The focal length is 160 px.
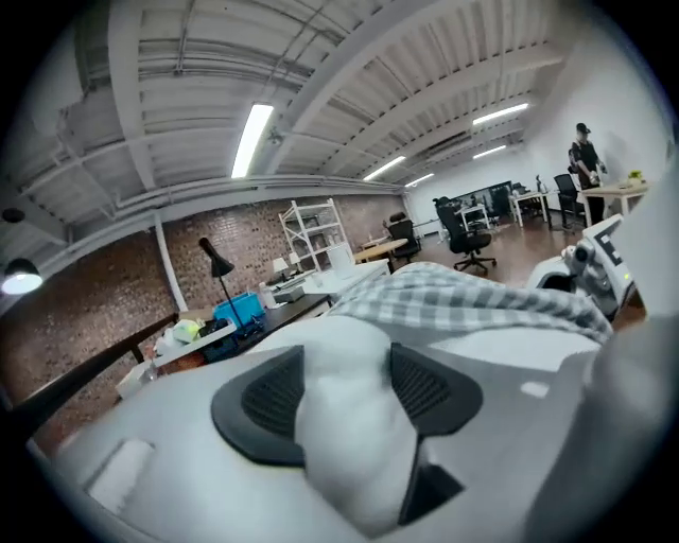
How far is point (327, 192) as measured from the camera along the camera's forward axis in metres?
3.962

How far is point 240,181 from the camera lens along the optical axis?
229.3cm

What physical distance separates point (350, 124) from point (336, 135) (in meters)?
0.331

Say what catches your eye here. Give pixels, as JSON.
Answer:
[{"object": "checked case", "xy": [467, 301]}]

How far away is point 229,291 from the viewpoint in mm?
2304

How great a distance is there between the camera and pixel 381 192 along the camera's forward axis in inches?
211.42

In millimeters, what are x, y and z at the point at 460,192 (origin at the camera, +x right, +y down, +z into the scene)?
(3824, -2443, 4300)

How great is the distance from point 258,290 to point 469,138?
6.396 meters

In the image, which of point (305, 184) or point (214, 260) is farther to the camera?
point (305, 184)

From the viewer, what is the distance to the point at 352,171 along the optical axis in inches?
164.64

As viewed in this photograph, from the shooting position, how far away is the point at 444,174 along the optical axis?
438.2cm

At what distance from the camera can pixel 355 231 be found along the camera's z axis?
4.415 m

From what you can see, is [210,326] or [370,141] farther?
[370,141]

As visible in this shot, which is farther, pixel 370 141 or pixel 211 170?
pixel 370 141

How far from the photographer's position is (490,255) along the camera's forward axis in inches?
81.91

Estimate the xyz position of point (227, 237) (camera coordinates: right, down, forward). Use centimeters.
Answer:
(-198.9, -51.3, 237.3)

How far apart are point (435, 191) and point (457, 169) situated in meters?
1.065

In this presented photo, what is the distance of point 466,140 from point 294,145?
14.933ft
